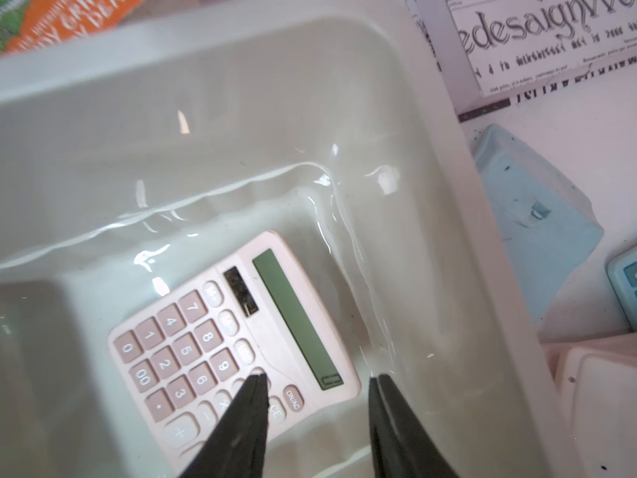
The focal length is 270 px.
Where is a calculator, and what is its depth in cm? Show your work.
Pixel: (245, 321)
Edge pixels: (138, 409), (324, 306)
Size in pixels = sqrt((324 - 138)^2 + (409 - 306)^2) = 213 px
True size: about 14.1 cm
Depth = focal length * true size / size in pixels = 270 * 14.1 / 213 = 17.9 cm
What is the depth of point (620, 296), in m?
0.246
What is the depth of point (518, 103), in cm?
24.9
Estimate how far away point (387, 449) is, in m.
0.076
